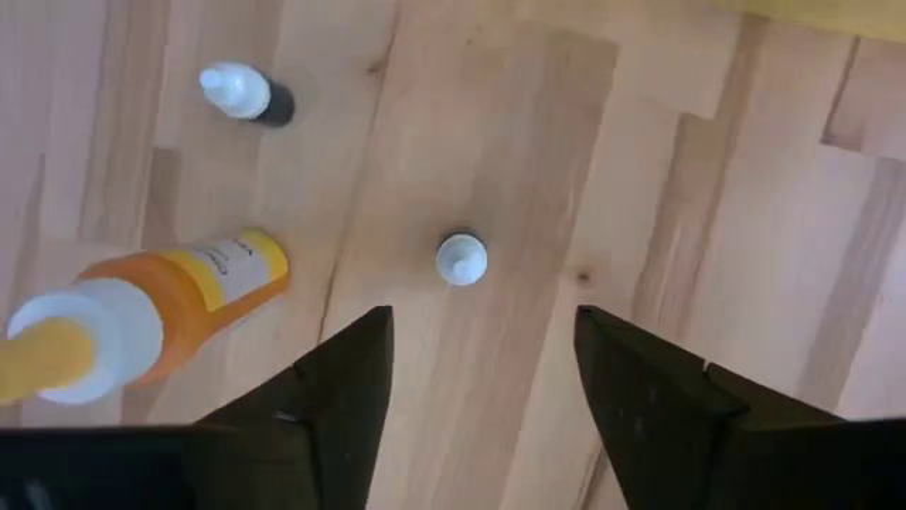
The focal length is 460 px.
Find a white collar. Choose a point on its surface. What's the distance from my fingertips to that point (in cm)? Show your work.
Where the fingertips would meet: at (495, 332), depth ≈ 10.9 cm
White collar: at (142, 318), depth ≈ 10.1 cm
Forward = object depth - fingertip depth = 10.1 - 10.9 = -0.8 cm
Right of the fingertips ≈ -7.9 cm
Down from the fingertips ≈ -0.4 cm
Distance = √(forward² + right² + down²) = √((-0.8)² + (-7.9)² + (-0.4)²) = 8.0 cm
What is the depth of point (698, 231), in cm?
18.9
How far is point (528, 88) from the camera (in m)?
0.18
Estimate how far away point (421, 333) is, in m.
0.20
